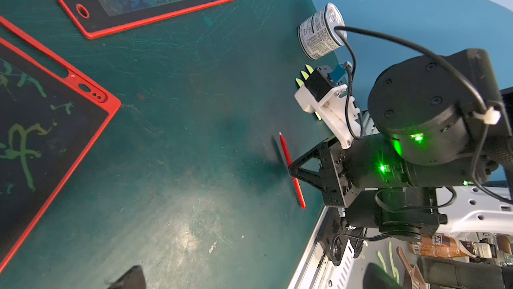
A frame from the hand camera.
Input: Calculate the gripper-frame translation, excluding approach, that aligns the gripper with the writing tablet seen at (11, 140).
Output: left 17 cm, up 2 cm
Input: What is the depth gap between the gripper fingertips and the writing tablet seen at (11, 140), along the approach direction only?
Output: 7 cm
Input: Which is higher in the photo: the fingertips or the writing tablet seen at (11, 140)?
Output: the writing tablet seen at (11, 140)
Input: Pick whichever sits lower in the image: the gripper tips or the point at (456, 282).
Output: the point at (456, 282)
